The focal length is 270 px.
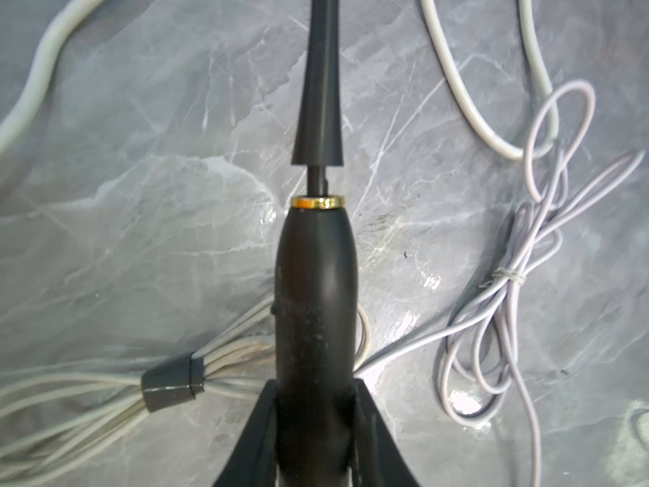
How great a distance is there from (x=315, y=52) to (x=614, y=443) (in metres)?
0.308

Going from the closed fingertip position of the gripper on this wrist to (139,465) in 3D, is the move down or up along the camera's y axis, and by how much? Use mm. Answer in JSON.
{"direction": "down", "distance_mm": 58}

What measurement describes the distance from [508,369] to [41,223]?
28.7 centimetres

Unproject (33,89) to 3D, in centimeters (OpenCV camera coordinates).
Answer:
(-14.4, -7.1, 12.9)

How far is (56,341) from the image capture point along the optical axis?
13.4 cm

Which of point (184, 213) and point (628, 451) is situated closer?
point (184, 213)

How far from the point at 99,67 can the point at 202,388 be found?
17.1 cm

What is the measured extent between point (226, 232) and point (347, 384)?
10.9 cm

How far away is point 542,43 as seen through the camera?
0.209 m

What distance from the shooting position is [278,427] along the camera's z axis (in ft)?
0.242

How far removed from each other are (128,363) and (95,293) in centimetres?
3.8

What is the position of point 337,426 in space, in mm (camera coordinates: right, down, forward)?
(3, 46, 73)

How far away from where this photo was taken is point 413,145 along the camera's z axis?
0.596 feet

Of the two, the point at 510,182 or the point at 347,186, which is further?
the point at 510,182

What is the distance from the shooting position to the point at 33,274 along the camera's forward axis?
133 millimetres

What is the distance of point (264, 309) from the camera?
0.156 metres

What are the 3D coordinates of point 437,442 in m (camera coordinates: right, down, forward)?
(0.071, 0.117, 0.175)

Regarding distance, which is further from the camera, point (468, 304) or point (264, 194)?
point (468, 304)

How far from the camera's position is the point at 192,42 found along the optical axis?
155 millimetres

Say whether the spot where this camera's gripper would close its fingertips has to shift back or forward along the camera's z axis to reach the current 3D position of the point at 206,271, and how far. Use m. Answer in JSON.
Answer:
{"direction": "forward", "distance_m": 0.054}

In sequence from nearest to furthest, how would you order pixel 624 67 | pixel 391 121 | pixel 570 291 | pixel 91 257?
pixel 91 257, pixel 391 121, pixel 570 291, pixel 624 67

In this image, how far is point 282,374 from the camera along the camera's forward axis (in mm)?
73

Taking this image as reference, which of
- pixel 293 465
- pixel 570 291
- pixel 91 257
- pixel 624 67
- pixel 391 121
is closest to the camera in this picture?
pixel 293 465

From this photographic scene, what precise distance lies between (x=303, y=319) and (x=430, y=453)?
0.540ft

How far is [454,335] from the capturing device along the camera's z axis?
0.588 ft

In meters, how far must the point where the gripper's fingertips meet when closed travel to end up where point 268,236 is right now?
0.087

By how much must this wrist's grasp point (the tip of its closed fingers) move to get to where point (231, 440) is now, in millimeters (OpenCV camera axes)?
(-49, 52, 53)
